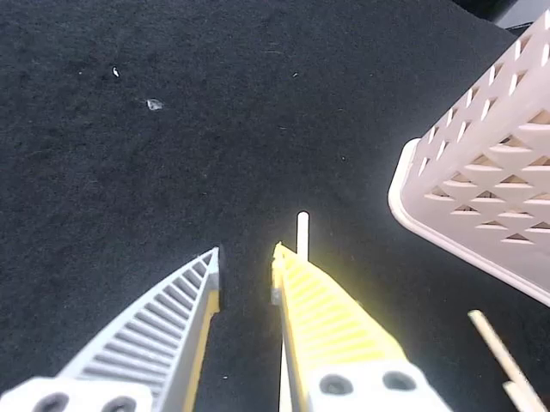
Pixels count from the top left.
### Is the point at (45, 277) less than 3.9 inches away from where the picture was taken? Return a boolean.
False

### How far does the point at (340, 145) lie from the point of view of this shot? Measure in inches.
9.7

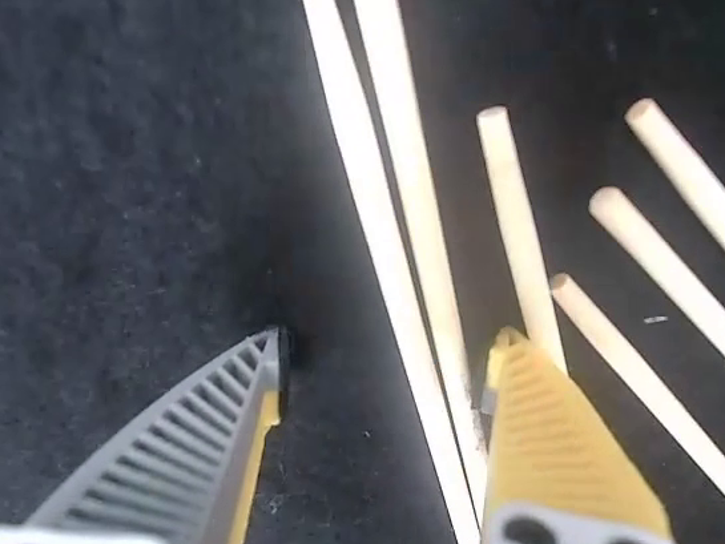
### Is the point at (584, 44) less than 2 inches away from where the picture was taken? Return a boolean.
False

### How far does the point at (253, 526) lie from the point of view of this shot? Measure in inches.
5.8

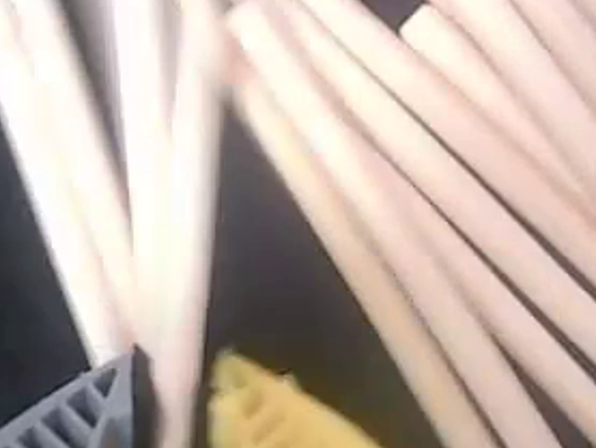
### Is the point at (231, 242) less than 3 inches away from where the picture was taken? Return a boolean.
False

### How far does the point at (506, 82) lie from the point of view of this shot? Measure in inches.
4.8

